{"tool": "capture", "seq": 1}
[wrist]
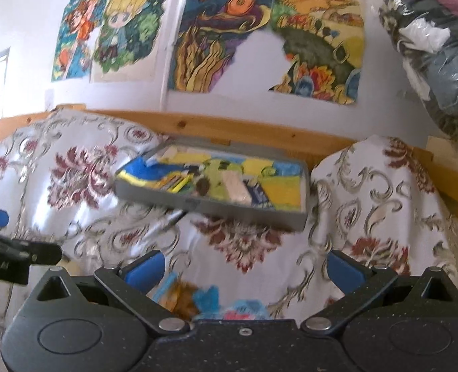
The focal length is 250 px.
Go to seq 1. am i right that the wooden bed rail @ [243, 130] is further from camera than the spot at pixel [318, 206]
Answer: Yes.
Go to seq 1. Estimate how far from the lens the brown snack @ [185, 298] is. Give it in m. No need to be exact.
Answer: 0.29 m.
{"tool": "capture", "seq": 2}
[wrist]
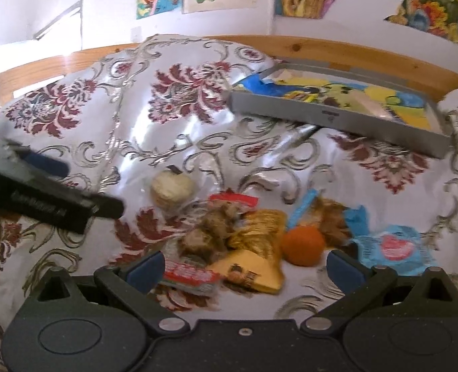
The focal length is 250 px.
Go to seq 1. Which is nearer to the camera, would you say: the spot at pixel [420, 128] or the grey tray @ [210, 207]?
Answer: The grey tray @ [210, 207].
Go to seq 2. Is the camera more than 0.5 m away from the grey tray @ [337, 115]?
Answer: No.
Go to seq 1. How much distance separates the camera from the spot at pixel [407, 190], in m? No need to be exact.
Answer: 0.31 m.
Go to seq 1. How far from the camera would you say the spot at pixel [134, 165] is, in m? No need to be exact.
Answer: 0.50 m.
